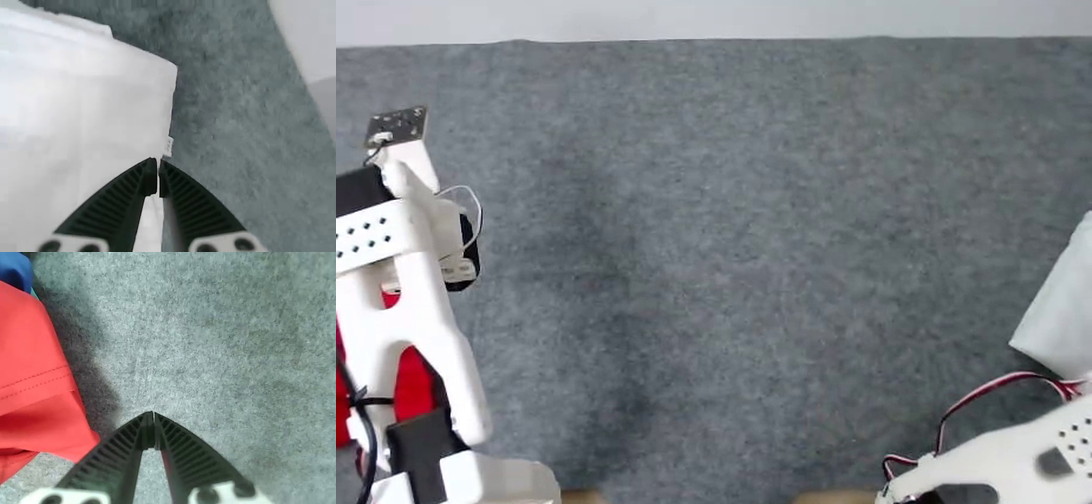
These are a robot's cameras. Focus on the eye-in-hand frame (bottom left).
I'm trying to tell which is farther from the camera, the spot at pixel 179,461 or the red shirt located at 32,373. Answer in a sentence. As for the spot at pixel 179,461 and the red shirt located at 32,373, the farther away is the red shirt located at 32,373.
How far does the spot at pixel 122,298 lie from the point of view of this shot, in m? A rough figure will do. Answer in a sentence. Seen from the camera, the spot at pixel 122,298 lies at a depth of 0.20 m.
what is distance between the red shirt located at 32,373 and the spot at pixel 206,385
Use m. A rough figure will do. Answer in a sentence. A string stretched from the red shirt located at 32,373 to the spot at pixel 206,385 would measure 0.14 m.
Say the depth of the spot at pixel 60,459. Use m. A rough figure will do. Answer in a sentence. The spot at pixel 60,459 sits 0.24 m from the camera.
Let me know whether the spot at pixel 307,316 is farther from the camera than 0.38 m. no
